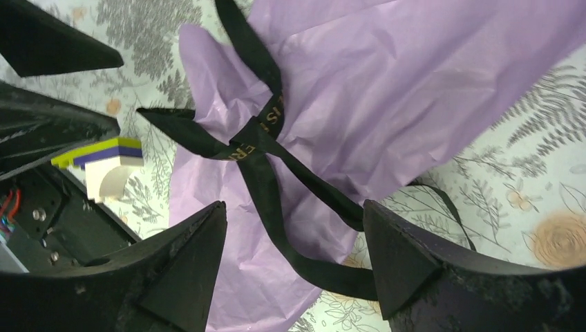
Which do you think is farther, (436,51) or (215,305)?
(215,305)

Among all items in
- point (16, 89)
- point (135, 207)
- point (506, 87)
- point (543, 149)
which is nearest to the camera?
point (16, 89)

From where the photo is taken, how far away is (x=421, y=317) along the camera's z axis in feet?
0.26

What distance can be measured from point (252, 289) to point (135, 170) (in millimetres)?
195

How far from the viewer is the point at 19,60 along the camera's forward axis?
22.1 centimetres

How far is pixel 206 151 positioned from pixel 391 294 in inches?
6.71

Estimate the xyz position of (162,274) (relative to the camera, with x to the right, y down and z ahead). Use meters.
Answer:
(-0.036, 0.028, 0.080)

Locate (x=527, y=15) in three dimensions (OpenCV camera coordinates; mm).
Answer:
(143, -95, 182)

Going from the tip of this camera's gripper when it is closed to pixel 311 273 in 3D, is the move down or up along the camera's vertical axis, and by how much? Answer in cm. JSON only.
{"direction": "down", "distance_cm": 6.0}

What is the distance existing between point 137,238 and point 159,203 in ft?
0.18

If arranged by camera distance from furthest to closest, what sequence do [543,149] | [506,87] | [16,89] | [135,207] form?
[135,207] > [543,149] > [506,87] > [16,89]

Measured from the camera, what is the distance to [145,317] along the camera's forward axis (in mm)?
71

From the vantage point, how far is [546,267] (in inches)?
8.91

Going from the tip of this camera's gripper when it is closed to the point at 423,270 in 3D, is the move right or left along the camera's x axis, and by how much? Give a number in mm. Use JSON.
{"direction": "right", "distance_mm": 35}

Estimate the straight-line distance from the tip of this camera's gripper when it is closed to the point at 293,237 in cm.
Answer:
8.7

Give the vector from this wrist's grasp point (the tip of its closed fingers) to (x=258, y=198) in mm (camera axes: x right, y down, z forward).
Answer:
(-29, 5, 87)

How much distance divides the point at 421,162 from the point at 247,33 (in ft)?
0.60

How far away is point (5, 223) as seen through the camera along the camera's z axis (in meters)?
0.39

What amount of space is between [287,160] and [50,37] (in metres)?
0.19

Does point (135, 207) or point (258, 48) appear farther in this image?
point (135, 207)

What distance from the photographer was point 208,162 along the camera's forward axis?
262 mm

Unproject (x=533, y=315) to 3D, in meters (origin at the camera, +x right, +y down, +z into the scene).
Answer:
(0.038, 0.023, 0.047)

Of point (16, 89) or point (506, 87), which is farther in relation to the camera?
point (506, 87)

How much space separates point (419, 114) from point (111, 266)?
19.8cm

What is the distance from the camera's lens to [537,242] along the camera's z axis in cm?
22.9

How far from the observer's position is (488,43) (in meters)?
0.19

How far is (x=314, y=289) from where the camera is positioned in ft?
0.77
